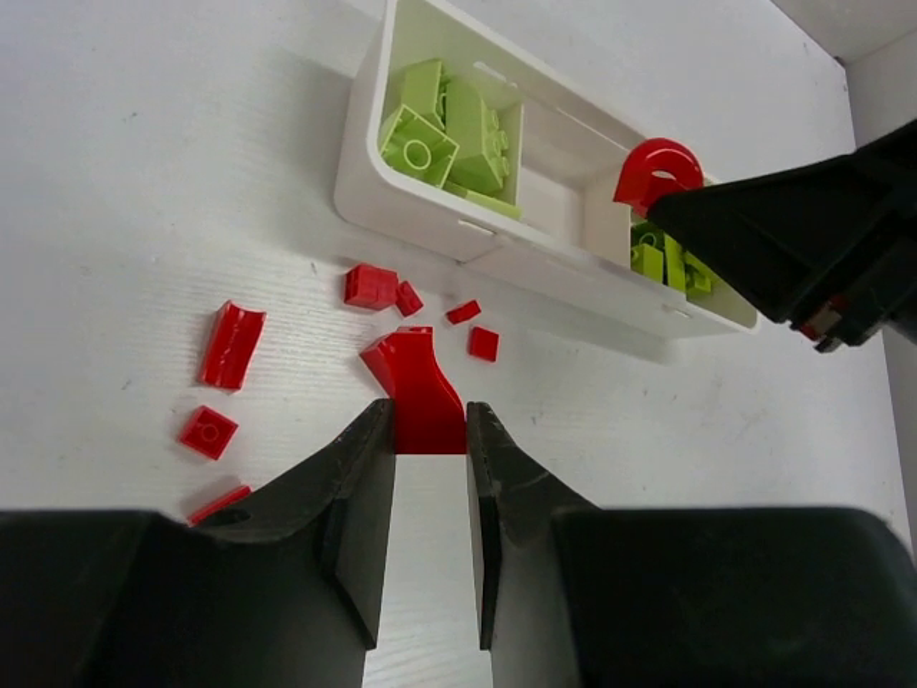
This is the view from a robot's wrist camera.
The horizontal direction the red two-stud brick located at (x=208, y=430) must move in the image to reach the green block located at (x=416, y=146) is right.
If the robot picked up the curved red lego located at (x=399, y=359), it would carry it to the red two-stud brick located at (x=208, y=430) by moving it to the left in the frame.
Compared with the curved red lego located at (x=399, y=359), the green block located at (x=416, y=146) is, in distance from the camera, farther.
the red two-stud brick located at (x=208, y=430) is the destination; in depth from the camera, the curved red lego located at (x=399, y=359) goes farther
Toward the curved red lego located at (x=399, y=359), the green block located at (x=416, y=146) must move in the image in this vertical direction: down.
In image terms, the vertical direction the green block located at (x=416, y=146) must move to reach the red two-stud brick located at (x=208, y=430) is down.
